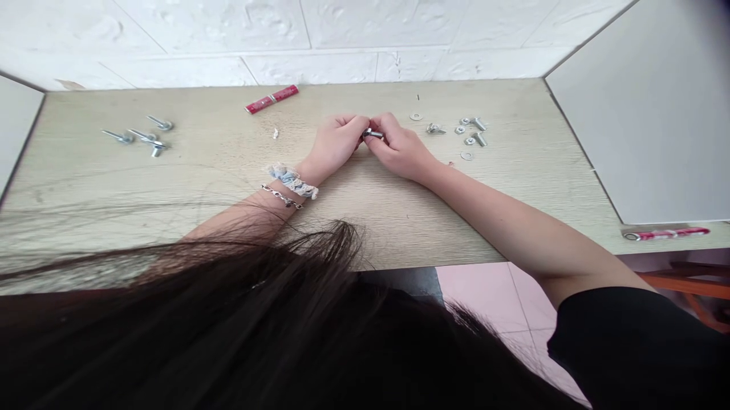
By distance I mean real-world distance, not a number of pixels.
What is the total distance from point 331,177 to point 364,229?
0.11 m

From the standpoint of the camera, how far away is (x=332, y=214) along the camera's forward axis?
24.8 centimetres

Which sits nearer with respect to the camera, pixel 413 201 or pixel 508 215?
pixel 508 215

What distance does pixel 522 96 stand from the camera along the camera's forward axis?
0.32 m

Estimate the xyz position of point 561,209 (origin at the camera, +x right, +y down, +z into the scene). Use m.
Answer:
(0.292, 0.006, 0.259)

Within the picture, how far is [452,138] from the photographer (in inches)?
11.29

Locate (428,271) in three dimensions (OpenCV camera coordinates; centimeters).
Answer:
(16.8, 20.6, 43.5)

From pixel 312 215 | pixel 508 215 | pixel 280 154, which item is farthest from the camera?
pixel 280 154

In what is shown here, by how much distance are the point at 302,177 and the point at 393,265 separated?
181mm

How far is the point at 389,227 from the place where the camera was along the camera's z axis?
0.24 m

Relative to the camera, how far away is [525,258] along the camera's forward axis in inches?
7.87

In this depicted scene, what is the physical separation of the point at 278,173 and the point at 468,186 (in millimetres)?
215

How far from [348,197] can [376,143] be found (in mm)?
99

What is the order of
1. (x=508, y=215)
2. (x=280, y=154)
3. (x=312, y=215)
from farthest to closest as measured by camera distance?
(x=280, y=154), (x=312, y=215), (x=508, y=215)

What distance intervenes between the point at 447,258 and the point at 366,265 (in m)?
0.10

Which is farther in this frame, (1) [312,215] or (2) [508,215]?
(1) [312,215]

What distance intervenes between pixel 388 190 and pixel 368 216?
58 mm

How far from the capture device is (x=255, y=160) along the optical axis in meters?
0.27

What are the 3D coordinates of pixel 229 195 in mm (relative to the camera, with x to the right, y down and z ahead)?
(-181, -21, 255)

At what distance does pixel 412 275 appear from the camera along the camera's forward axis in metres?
0.42

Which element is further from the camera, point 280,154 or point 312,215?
point 280,154

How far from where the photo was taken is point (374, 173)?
0.27m

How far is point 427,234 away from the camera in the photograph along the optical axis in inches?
9.58
